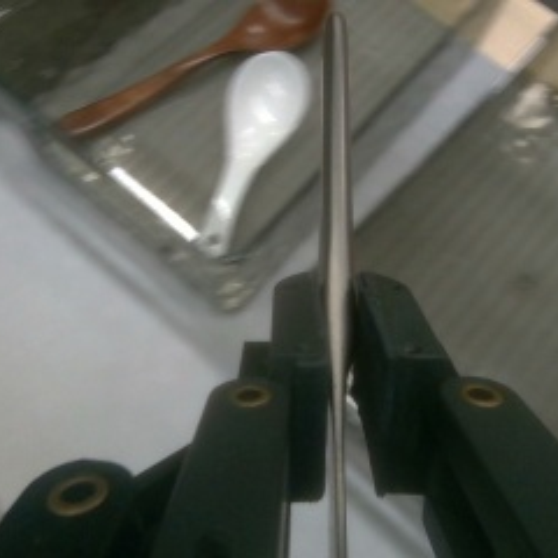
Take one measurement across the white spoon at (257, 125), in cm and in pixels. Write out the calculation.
Real size: about 12.2 cm
Edge pixels: (214, 257), (282, 52)
Size in the image = sqrt((282 - 214)^2 + (257 - 52)^2) = 216 px
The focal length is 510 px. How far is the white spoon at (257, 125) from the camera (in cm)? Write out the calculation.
Distance from the camera = focal length * real size / size in the image = 510 * 12.2 / 216 = 28.8 cm
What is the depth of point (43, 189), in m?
0.27
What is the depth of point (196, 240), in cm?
26.9
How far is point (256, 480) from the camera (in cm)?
5.4
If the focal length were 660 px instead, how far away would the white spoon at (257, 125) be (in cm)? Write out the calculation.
Distance from the camera = focal length * real size / size in the image = 660 * 12.2 / 216 = 37.3 cm
